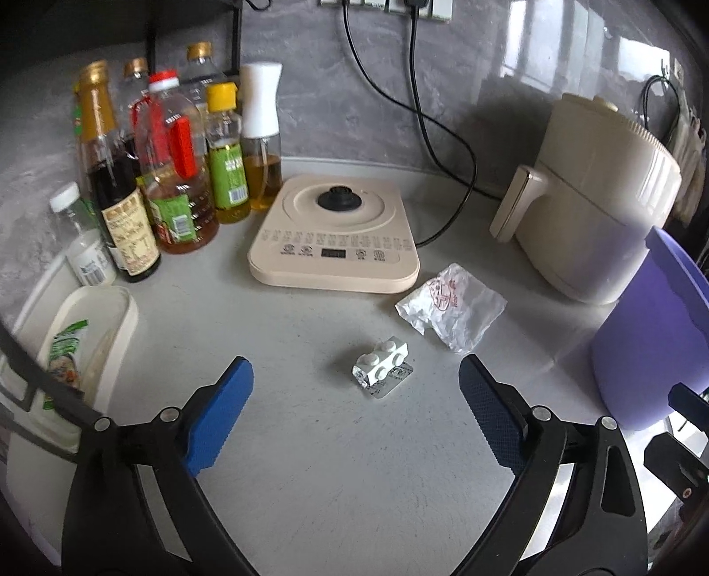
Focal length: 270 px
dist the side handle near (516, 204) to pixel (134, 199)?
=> 429 millimetres.
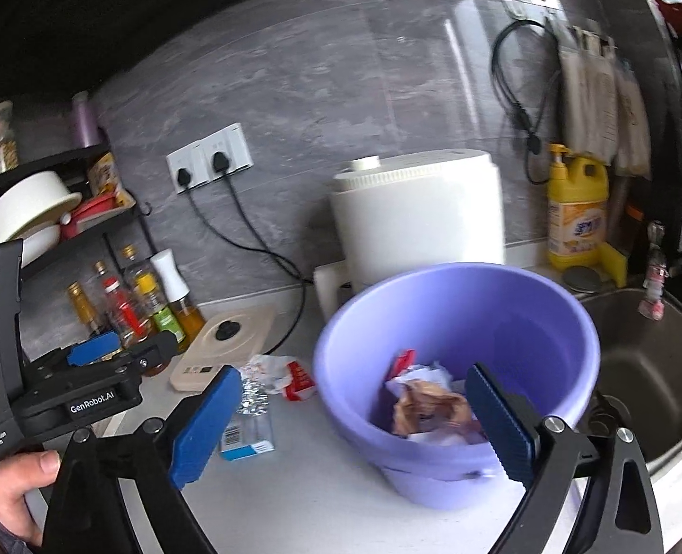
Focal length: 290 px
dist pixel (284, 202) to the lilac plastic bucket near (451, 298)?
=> 360 millimetres.
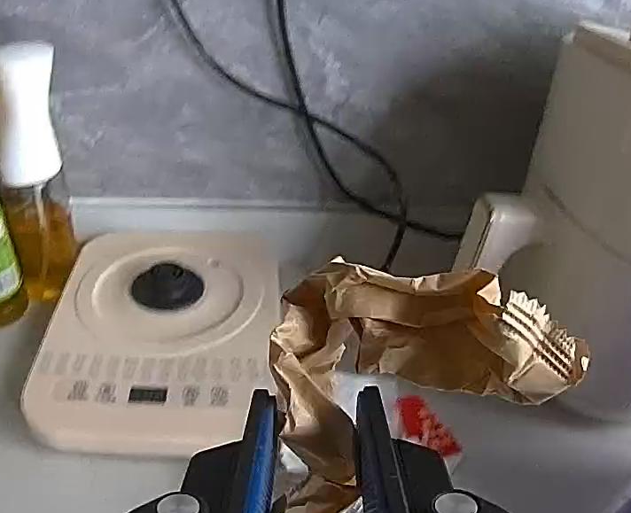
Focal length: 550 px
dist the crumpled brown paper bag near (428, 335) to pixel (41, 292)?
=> 385 millimetres.
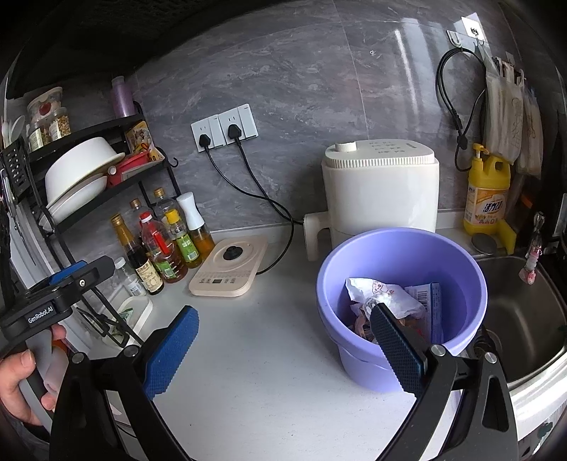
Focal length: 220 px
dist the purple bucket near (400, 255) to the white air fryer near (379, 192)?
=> 95 millimetres.
